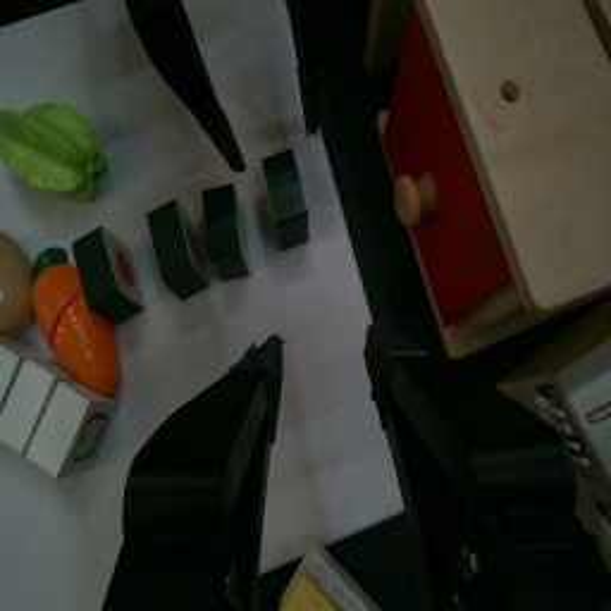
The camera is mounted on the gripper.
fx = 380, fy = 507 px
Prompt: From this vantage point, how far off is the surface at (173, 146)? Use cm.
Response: approximately 29.4 centimetres

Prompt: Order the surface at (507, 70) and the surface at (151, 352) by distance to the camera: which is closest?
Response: the surface at (507, 70)

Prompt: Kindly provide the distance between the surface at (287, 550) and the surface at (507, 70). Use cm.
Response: approximately 23.1 centimetres

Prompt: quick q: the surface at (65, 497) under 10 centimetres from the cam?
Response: no

